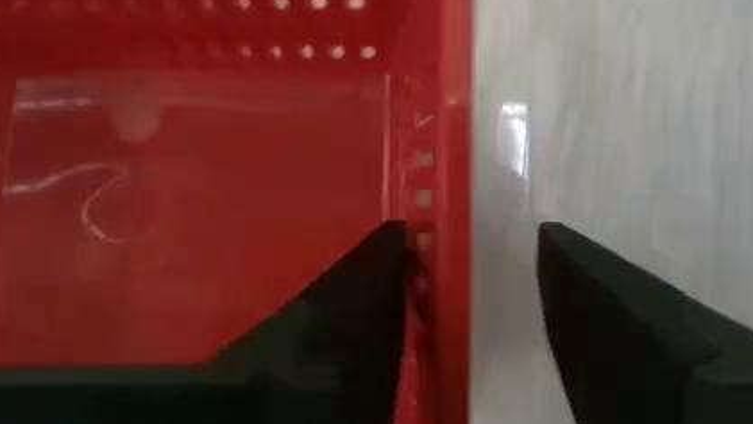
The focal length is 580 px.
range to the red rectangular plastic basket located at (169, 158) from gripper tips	81 mm
